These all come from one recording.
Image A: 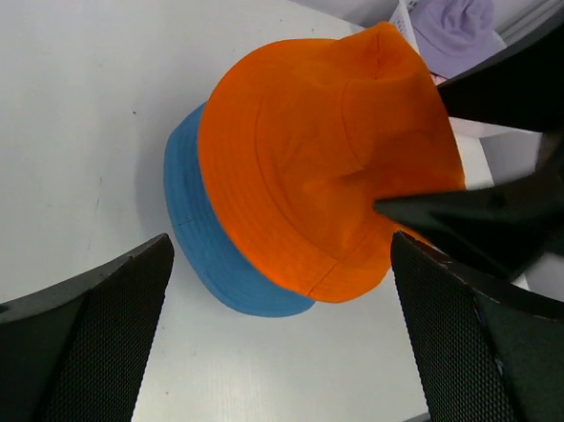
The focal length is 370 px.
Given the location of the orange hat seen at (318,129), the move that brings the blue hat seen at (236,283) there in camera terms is 6.3 centimeters right, 11.9 centimeters up and 9.8 centimeters back.
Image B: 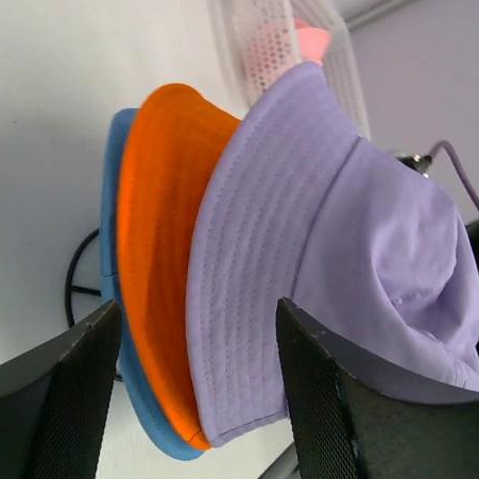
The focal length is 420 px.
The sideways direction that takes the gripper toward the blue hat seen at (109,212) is left.
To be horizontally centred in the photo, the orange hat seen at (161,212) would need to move right.
